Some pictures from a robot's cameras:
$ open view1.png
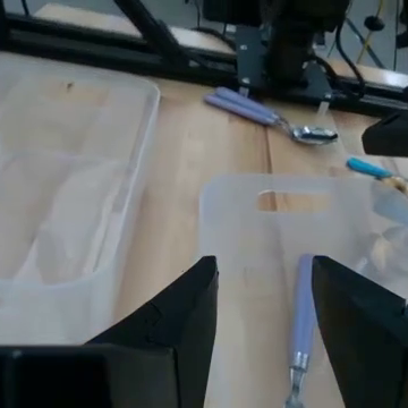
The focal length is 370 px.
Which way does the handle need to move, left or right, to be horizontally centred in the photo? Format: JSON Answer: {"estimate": "left"}
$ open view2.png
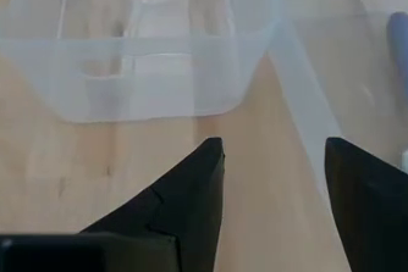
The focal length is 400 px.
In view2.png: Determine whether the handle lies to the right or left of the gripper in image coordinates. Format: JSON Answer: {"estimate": "right"}
